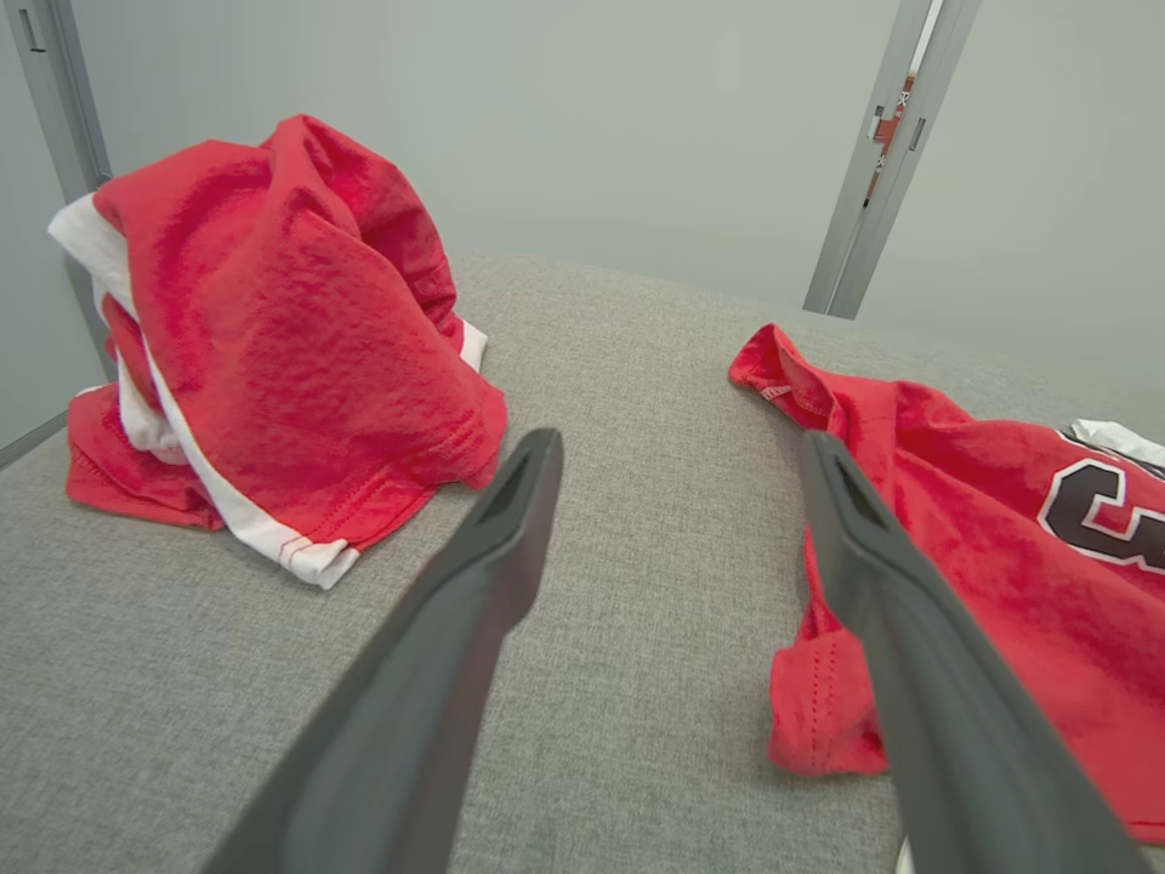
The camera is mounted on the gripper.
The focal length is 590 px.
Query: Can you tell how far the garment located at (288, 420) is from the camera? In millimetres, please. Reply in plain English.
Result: Somewhere near 200 mm.
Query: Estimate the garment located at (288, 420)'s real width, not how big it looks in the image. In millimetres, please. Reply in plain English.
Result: Around 160 mm, I'd say.
